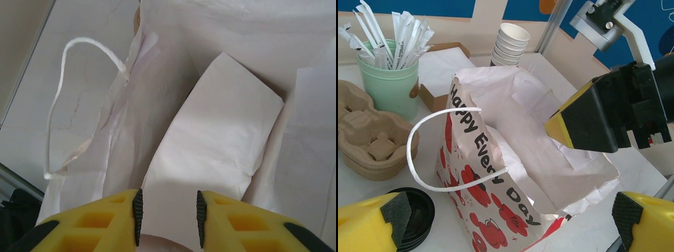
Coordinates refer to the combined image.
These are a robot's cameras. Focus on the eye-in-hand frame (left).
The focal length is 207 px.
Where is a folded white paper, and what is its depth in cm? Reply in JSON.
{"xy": [220, 141], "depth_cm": 21.4}
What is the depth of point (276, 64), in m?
0.174
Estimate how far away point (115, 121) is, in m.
0.146
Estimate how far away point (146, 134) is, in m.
0.212
